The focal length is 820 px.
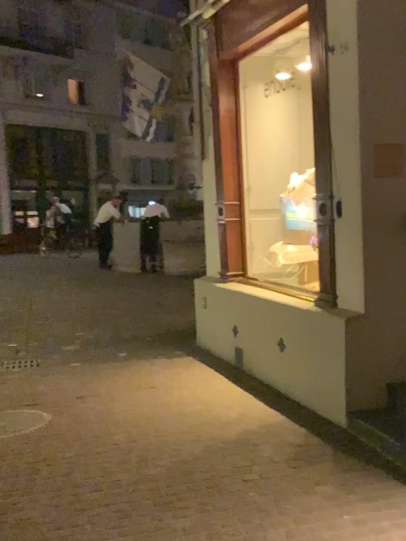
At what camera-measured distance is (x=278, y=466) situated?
14.5 feet

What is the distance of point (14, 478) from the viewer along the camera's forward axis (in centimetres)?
456

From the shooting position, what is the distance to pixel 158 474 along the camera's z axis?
4.45 meters

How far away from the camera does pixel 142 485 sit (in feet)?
14.1
